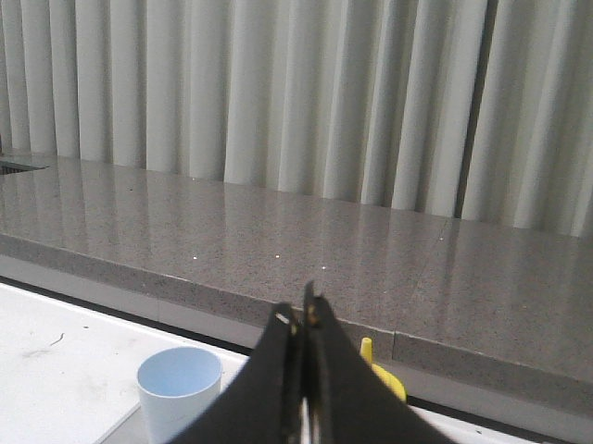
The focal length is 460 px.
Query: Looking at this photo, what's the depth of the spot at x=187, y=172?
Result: 1.414 meters
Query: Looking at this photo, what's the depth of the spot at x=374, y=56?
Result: 1.107 meters
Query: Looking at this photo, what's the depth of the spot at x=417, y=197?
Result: 1.163 meters
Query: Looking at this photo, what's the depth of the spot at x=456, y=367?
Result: 0.532 meters
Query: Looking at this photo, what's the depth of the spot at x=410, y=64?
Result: 1.067 meters
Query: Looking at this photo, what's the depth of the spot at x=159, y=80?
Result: 1.357 meters
